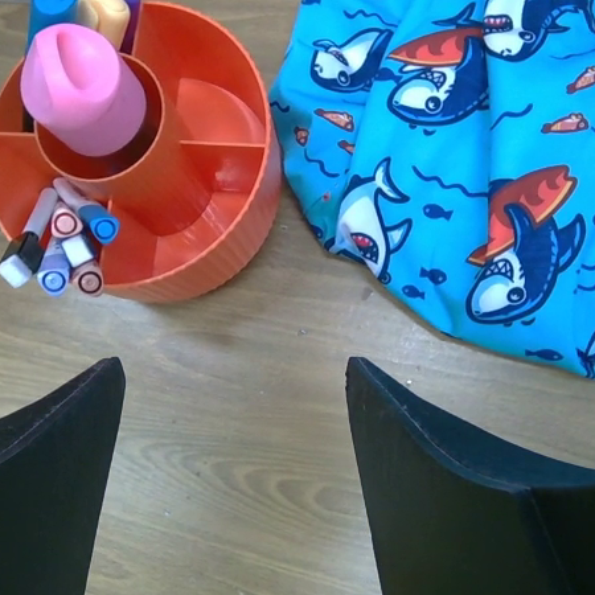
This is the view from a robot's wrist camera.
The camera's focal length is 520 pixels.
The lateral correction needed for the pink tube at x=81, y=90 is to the left.
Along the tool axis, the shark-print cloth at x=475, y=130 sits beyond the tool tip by 17.9cm.
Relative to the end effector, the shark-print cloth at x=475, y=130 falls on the right.
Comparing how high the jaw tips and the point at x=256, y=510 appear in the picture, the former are higher.
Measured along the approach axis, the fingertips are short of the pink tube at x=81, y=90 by 10.2cm.
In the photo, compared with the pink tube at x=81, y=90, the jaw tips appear lower.
